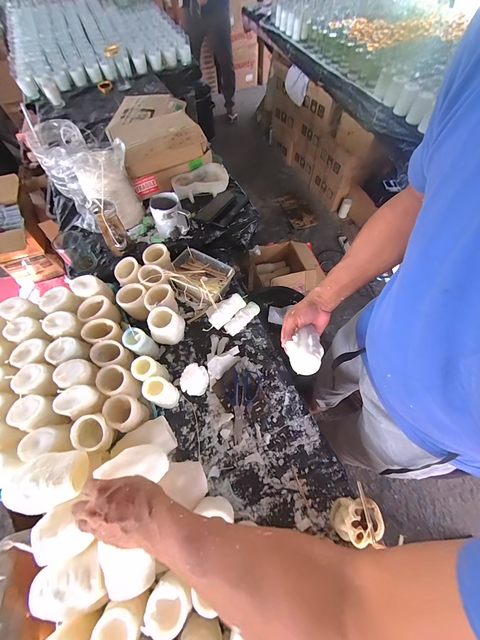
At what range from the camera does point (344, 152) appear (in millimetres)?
1522

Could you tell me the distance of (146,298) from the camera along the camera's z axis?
2.120ft

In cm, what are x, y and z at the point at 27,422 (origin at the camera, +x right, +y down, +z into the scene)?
(-41.5, 20.0, 49.5)

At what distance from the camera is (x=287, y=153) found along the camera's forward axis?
199.7cm

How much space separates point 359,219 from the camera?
1760 mm

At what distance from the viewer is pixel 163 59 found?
1.316m

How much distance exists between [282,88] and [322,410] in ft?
7.122

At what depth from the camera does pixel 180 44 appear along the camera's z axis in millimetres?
1338

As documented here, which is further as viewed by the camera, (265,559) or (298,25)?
(298,25)

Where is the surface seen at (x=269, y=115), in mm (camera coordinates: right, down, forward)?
(247, -1729, 2143)

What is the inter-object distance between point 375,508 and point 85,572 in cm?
48.5

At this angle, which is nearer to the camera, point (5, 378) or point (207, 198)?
point (5, 378)

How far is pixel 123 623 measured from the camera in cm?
37.0

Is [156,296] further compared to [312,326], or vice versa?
[156,296]

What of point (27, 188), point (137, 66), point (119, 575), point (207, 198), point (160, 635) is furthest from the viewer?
point (27, 188)

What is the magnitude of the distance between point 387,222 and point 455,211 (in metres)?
0.258

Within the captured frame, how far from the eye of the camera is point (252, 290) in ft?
3.765

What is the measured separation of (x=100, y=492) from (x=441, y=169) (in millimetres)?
530

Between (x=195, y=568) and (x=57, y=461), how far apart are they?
1.091ft

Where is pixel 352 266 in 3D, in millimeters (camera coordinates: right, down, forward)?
(217, -103, 490)

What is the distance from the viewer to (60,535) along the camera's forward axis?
401 millimetres

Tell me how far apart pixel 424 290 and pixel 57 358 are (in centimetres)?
66.3

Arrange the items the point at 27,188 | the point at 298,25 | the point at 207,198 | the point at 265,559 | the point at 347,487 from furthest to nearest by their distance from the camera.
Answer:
the point at 298,25 > the point at 27,188 > the point at 207,198 > the point at 347,487 > the point at 265,559
